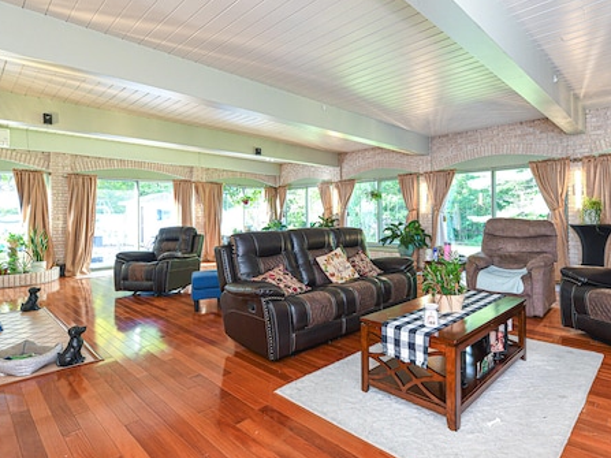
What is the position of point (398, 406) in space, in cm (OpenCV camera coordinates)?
(59, 111, 233)

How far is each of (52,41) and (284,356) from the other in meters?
3.09

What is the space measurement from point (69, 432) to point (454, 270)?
2568 mm

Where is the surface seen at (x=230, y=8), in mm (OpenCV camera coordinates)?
(-545, -1651, 2831)

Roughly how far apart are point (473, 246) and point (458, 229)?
1.53 ft

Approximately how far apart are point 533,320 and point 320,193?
22.3 feet

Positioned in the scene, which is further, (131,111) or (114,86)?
(131,111)

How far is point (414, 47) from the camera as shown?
334cm

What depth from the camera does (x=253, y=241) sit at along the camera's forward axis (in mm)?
3856

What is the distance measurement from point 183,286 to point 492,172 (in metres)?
5.73

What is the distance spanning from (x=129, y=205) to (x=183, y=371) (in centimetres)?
709

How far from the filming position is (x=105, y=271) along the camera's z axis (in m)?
8.87

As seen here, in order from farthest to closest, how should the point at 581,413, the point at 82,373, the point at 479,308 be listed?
1. the point at 82,373
2. the point at 479,308
3. the point at 581,413

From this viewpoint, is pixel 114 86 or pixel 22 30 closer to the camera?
pixel 22 30

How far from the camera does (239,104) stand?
4301 mm

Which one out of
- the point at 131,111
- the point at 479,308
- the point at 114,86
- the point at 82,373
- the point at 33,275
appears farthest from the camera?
the point at 33,275

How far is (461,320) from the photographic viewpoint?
94.5 inches

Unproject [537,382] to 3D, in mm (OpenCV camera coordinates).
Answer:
(1638, 1075, 2491)

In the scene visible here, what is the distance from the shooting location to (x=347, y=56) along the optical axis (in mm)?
3593

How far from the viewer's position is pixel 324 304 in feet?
11.0

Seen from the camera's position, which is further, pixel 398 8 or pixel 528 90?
pixel 528 90

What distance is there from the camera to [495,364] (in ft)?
8.43

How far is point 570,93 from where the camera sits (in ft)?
14.3
